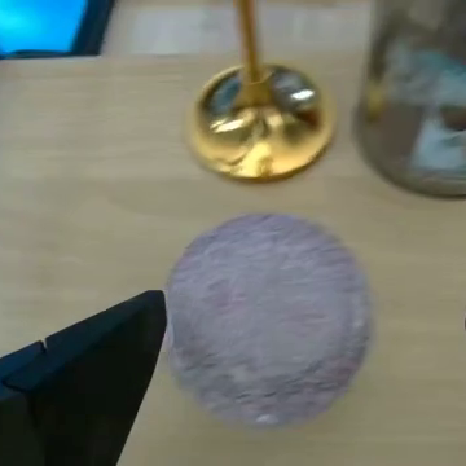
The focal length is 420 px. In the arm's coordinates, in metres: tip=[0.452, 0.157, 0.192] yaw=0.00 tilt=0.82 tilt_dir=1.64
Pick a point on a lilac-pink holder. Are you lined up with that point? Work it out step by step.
Lilac-pink holder: pixel (266, 317)
Going straight down, the gripper lands at: (314, 317)
Error right in the image ≈ -0.013 m
Error up in the image ≈ 0.001 m
Image right, in the arm's axes = (cos(yaw), sin(yaw)) = (cos(0.00), sin(0.00)) = (1.000, 0.000)
Image up, in the arm's axes = (-sin(yaw), cos(yaw)) = (0.000, 1.000)
Move = error right × image right + error up × image up = -0.013 × (1.000, 0.000) + 0.001 × (0.000, 1.000) = (-0.013, 0.001) m
Goal = tip + move = (0.452, 0.157) + (-0.013, 0.001) = (0.439, 0.158) m
Distance to move = √((-0.013)² + 0.001²) = 0.013 m
Lined up (within 0.02 m)? 0.013 < 0.02, so yes
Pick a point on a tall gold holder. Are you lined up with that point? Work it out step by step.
Tall gold holder: pixel (258, 117)
Going straight down, the gripper lands at: (314, 317)
Error right in the image ≈ -0.020 m
Error up in the image ≈ 0.095 m
Image right, in the arm's axes = (cos(yaw), sin(yaw)) = (cos(0.00), sin(0.00)) = (1.000, 0.000)
Image up, in the arm's axes = (-sin(yaw), cos(yaw)) = (0.000, 1.000)
Move = error right × image right + error up × image up = -0.020 × (1.000, 0.000) + 0.095 × (0.000, 1.000) = (-0.020, 0.095) m
Goal = tip + move = (0.452, 0.157) + (-0.020, 0.095) = (0.432, 0.252) m
Distance to move = √((-0.020)² + 0.095²) = 0.097 m
Lined up (within 0.02 m)? 0.097 ≥ 0.02, so no
